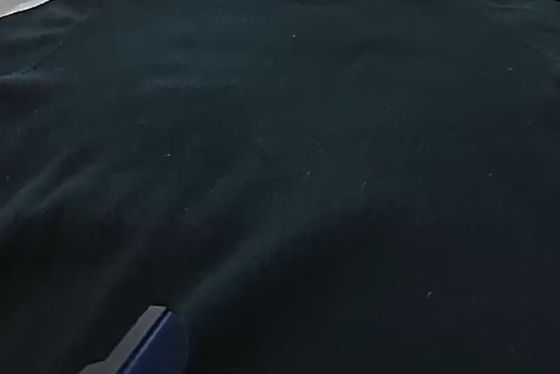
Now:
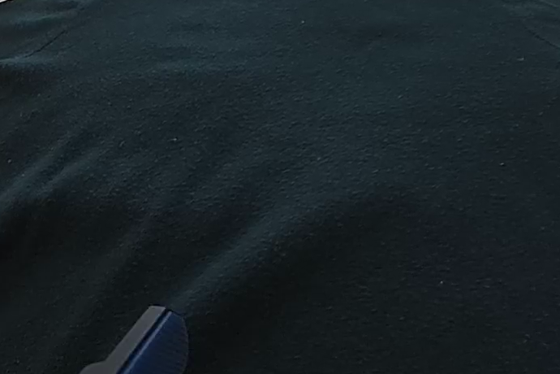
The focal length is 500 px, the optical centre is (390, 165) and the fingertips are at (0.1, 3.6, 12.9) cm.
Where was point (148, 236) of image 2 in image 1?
[145, 252]
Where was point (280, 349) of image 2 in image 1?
[272, 361]
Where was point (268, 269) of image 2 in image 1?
[260, 283]
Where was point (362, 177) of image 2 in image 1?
[351, 191]
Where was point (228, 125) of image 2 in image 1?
[220, 141]
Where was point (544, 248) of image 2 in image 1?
[531, 258]
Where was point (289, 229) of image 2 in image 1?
[280, 244]
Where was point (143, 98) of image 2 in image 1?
[137, 115]
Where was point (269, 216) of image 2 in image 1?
[260, 232]
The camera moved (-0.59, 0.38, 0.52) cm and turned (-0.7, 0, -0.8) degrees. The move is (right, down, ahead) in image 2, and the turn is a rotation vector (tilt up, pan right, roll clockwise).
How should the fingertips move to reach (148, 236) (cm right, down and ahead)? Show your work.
In image 1: (145, 252)
Lens distortion: too large to triangulate
Depth ≈ 21.6 cm
Right of the camera ≈ -11.5 cm
Down from the camera ≈ 3.4 cm
From the fingertips = (right, down, depth) - fingertips = (-11.5, 3.4, 21.6) - (0.1, 3.6, 12.9) = (-11.6, -0.2, 8.7) cm
If I closed now, would that point be between the fingertips? no
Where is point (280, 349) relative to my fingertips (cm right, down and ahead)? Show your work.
In image 1: (272, 361)
Lens distortion: too large to triangulate
Depth ≈ 19.1 cm
Right of the camera ≈ -4.5 cm
Down from the camera ≈ 7.5 cm
From the fingertips = (right, down, depth) - fingertips = (-4.5, 7.5, 19.1) - (0.1, 3.6, 12.9) = (-4.6, 3.9, 6.2) cm
If I closed now, would that point be between the fingertips? no
